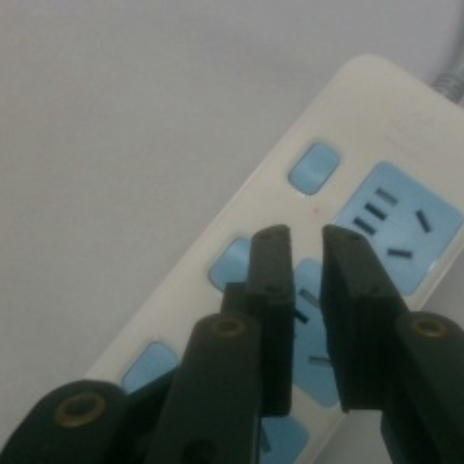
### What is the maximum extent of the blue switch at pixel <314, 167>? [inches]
0.7 in

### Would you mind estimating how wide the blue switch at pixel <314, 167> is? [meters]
0.012 m

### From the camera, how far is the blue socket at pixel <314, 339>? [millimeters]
129 mm

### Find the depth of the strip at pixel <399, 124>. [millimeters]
146 mm

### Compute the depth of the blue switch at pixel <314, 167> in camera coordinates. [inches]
5.6 in

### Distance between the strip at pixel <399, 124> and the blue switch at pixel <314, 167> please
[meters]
0.034 m

